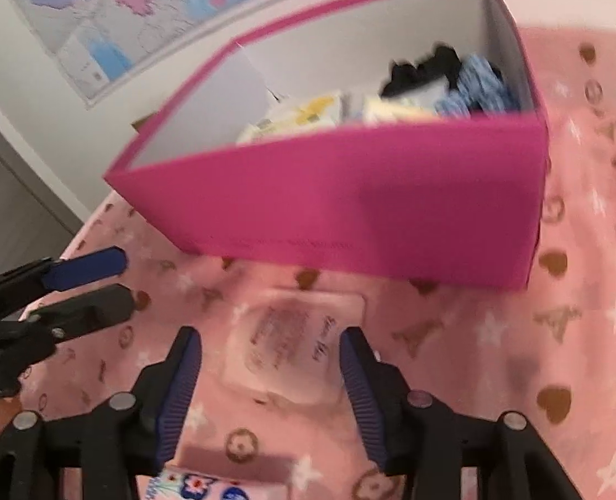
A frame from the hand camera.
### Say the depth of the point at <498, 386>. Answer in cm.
13.0 cm

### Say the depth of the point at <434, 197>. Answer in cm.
12.8 cm

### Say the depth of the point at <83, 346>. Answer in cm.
27.4 cm

